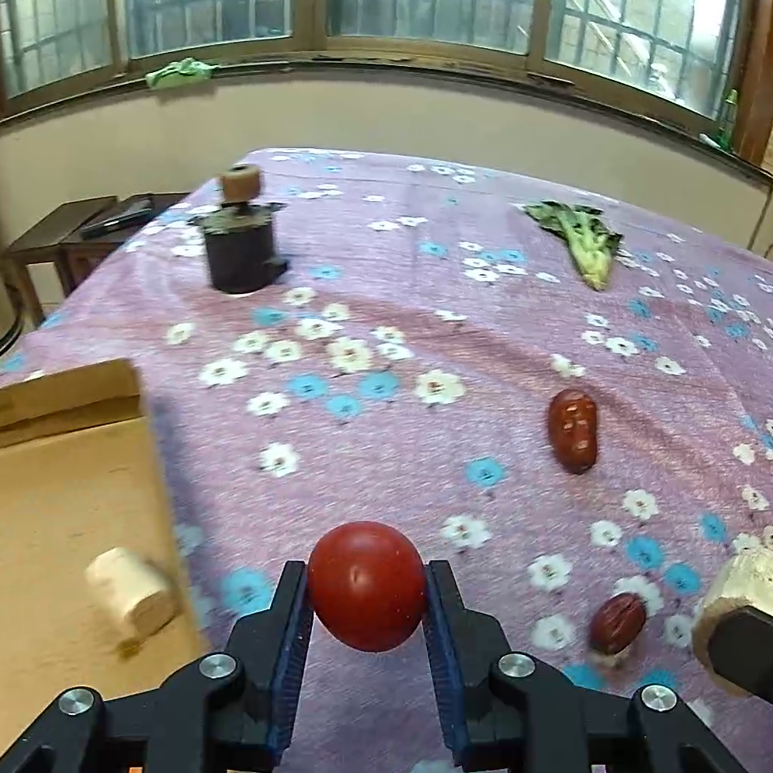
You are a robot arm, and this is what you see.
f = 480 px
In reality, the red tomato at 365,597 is 1.1 in wide.
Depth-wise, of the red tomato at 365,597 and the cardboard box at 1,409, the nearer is the red tomato.
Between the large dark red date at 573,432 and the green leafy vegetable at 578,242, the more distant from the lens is the green leafy vegetable.
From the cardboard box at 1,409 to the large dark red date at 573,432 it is 12.3 in.
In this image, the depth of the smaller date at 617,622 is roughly 6.8 in.
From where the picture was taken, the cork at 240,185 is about 11.8 in away.
